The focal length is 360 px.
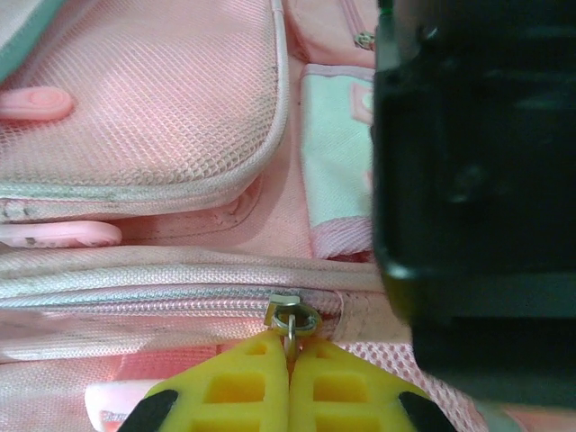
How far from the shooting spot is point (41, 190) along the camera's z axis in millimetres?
91

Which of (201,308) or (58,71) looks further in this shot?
(58,71)

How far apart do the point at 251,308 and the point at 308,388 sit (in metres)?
0.032

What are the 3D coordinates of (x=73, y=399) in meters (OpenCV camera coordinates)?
(-0.066, 0.055, 0.108)

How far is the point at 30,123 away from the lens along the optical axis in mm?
105

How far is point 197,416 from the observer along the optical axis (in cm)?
5.8

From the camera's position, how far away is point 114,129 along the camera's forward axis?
0.106 m

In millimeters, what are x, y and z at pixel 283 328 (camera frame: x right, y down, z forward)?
(-1, 27, 89)

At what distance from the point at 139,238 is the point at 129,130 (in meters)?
0.033

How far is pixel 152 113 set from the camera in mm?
110

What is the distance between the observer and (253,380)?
0.071m

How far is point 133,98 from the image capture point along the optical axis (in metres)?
0.113

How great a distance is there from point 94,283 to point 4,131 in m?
0.054

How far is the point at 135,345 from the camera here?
10.4 cm

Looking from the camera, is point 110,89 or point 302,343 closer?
point 302,343

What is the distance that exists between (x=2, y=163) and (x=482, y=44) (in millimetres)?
113

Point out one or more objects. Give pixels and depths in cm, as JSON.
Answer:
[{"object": "pink zipper", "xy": [136, 301], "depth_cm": 9.3}]
